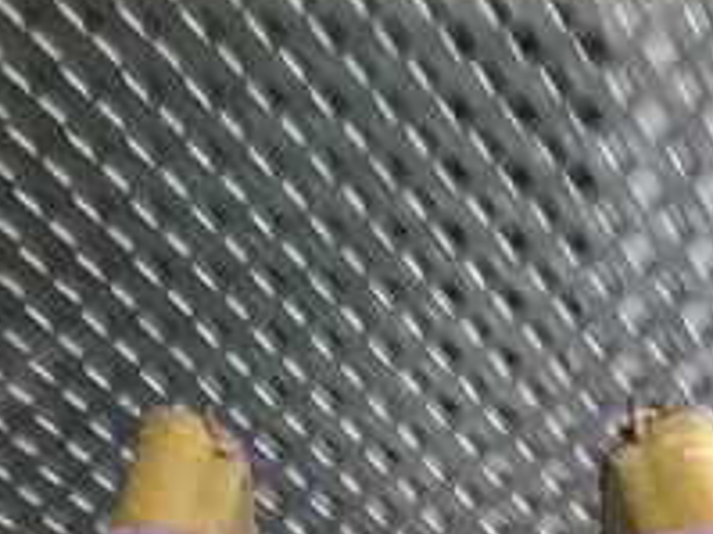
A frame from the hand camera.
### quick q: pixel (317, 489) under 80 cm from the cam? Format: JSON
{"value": true}

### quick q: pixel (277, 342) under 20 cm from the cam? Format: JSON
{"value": false}

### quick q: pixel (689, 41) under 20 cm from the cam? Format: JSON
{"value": false}

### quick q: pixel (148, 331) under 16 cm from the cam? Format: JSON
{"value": false}

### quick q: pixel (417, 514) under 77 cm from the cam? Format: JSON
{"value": true}

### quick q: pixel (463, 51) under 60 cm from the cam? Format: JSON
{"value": true}

